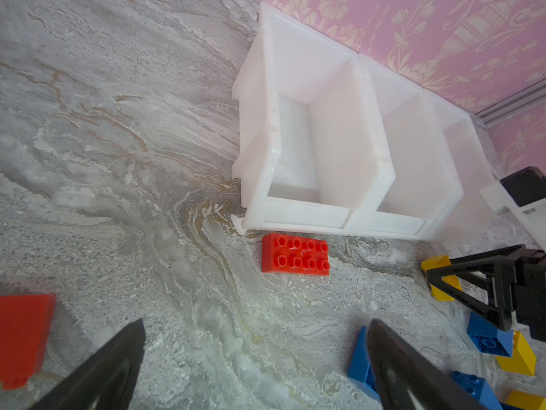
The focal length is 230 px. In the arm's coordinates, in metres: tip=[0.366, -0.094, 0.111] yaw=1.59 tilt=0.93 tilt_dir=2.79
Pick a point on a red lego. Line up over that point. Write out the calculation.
Red lego: pixel (295, 254)
Where the gripper would land: (196, 318)
Error right in the image ≈ 0.082 m
Error up in the image ≈ 0.047 m
Image right, in the arm's axes = (cos(yaw), sin(yaw)) = (cos(1.59), sin(1.59)) = (-0.019, 1.000)
Image up, in the arm's axes = (-sin(yaw), cos(yaw)) = (-1.000, -0.019)
Move = error right · image right + error up · image up = 0.082 · (-0.019, 1.000) + 0.047 · (-1.000, -0.019) = (-0.049, 0.081) m
Target = tip + move = (0.366, -0.094) + (-0.049, 0.081) = (0.317, -0.013) m
Distance to move = √((-0.049)² + 0.081²) = 0.095 m
Lined up to begin with (within 0.02 m)? 0.095 ≥ 0.02, so no
